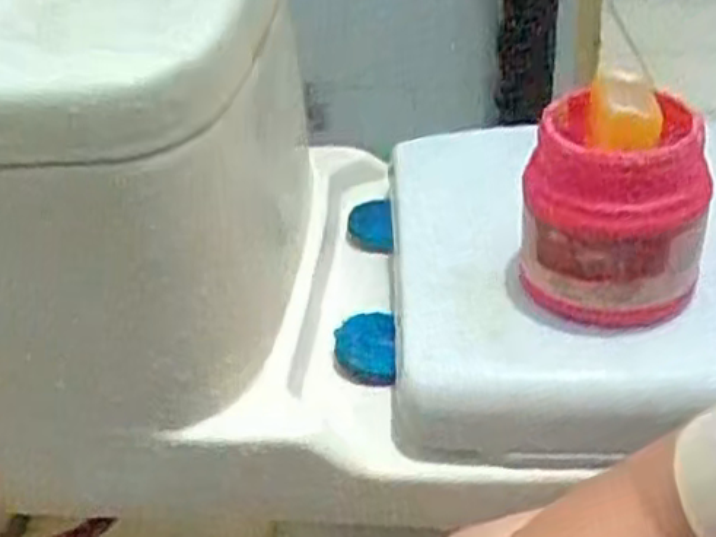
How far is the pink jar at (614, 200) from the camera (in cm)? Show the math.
Opposite edges: (614, 71), (614, 328)
True size ~ 14.4 cm
Size in the image = 328 - 71 = 257 px
Focal length ~ 960 px
Depth = focal length * true size / size in the image = 960 * 14.4 / 257 = 53.8 cm
